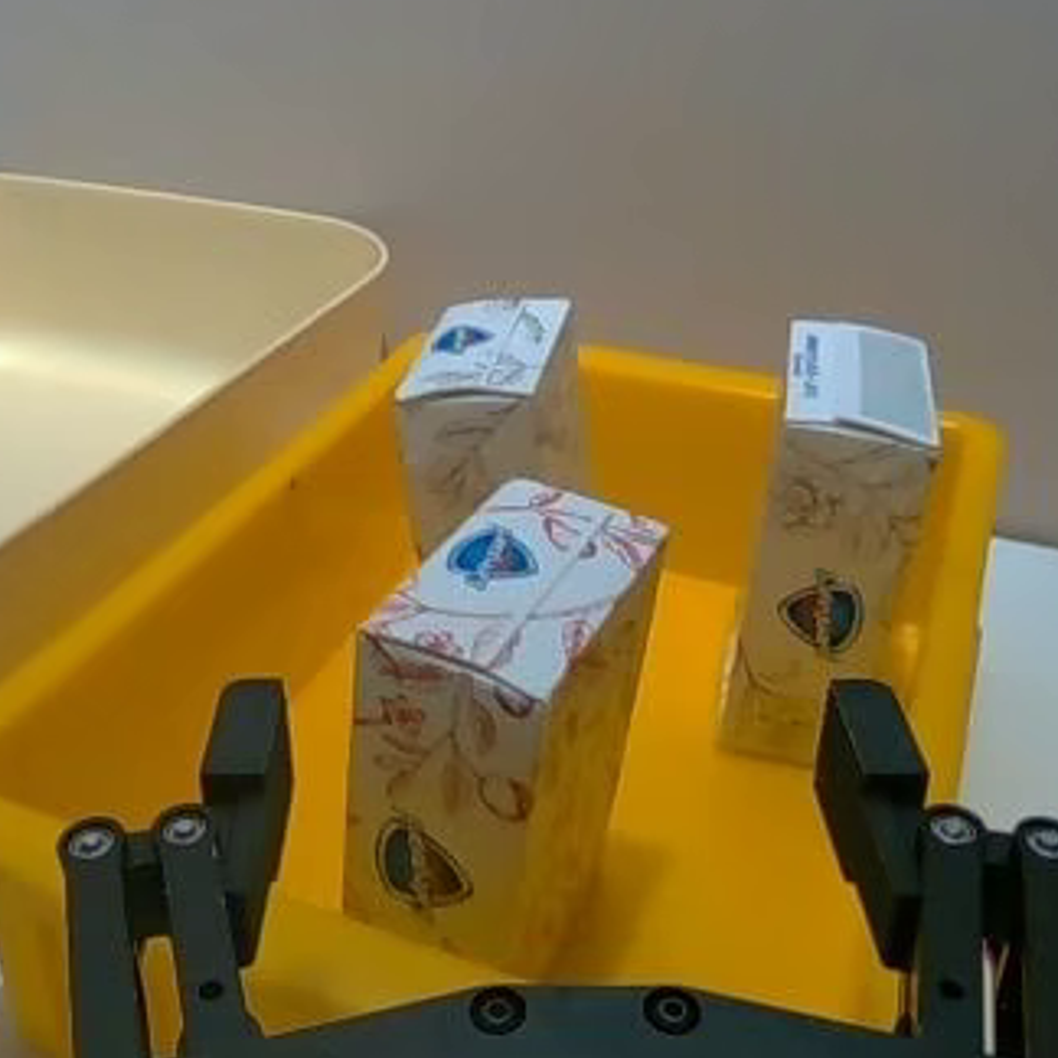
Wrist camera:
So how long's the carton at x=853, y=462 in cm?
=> 11.0 cm
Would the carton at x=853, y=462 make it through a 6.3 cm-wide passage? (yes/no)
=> yes
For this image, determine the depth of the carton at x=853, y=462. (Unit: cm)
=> 28.7 cm
